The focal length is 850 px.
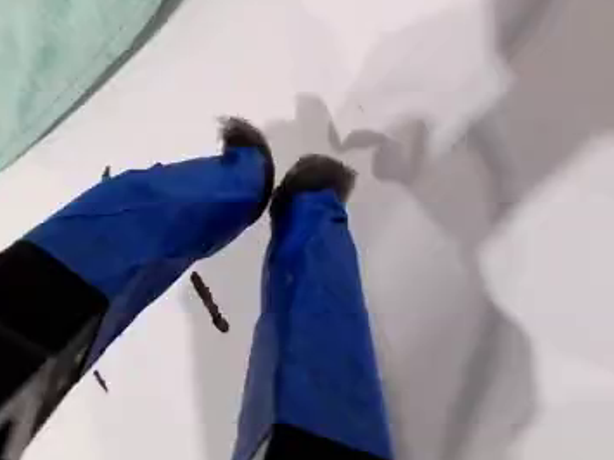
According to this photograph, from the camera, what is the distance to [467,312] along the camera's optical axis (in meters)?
0.193

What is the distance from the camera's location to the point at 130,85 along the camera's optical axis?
0.223m

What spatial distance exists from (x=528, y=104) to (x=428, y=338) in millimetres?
57

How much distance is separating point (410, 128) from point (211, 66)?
2.13 inches

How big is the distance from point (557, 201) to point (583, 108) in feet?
0.065

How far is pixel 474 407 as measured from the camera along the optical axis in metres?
0.194

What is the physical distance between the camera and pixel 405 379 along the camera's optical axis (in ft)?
0.658

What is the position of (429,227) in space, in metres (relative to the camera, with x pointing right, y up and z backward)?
(0.028, 0.001, -0.195)

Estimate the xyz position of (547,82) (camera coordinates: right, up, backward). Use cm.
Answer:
(5.0, 3.1, -18.1)

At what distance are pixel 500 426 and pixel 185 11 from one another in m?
0.126

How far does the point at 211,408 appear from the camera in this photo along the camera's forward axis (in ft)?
0.731

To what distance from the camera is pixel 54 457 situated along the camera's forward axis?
246mm

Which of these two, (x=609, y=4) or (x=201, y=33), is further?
(x=201, y=33)

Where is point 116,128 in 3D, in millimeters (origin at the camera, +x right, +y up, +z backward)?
(-51, 27, -226)

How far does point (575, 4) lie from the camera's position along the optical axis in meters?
0.178

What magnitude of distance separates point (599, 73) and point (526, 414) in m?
0.075

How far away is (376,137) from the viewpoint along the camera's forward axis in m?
0.198

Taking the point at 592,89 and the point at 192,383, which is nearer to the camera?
the point at 592,89

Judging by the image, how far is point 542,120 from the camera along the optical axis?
0.182 m

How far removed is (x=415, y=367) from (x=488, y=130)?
0.057 meters
